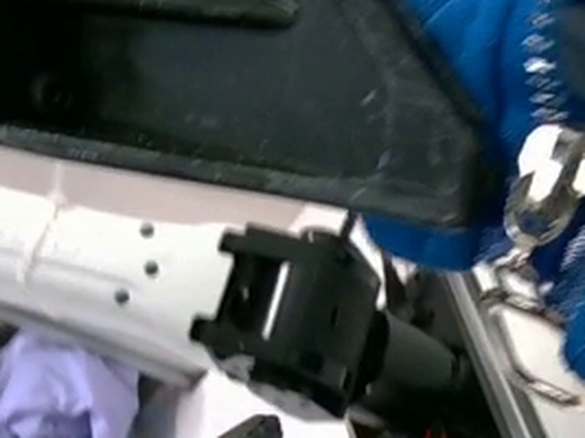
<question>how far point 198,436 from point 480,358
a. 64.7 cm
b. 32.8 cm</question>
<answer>b</answer>
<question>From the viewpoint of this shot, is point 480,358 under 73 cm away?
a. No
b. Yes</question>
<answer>b</answer>
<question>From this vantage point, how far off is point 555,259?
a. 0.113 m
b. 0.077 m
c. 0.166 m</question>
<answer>a</answer>
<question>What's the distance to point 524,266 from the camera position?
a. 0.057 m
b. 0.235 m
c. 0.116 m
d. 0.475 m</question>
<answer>c</answer>
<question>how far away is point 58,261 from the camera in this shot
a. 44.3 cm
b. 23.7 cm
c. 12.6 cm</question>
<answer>a</answer>
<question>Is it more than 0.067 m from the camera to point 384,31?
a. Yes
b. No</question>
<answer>a</answer>
